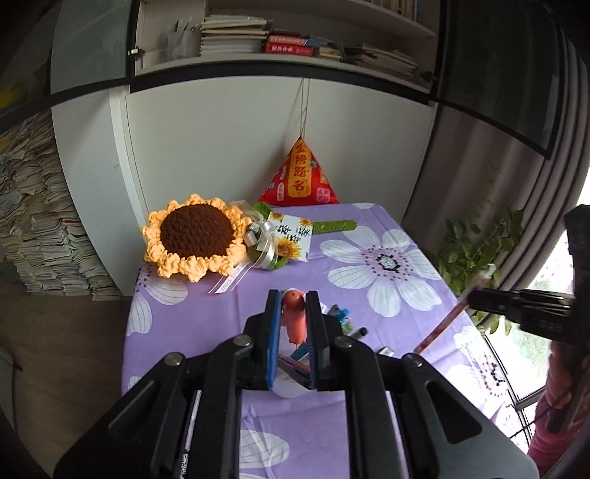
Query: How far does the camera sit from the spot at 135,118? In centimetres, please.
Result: 43.8 cm
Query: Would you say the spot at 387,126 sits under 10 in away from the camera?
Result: no
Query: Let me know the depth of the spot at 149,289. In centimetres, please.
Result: 32.4 cm
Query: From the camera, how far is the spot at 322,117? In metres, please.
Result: 0.611 m
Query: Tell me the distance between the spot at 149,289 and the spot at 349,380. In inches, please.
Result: 14.9 in
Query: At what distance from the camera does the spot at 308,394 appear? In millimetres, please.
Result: 235 mm
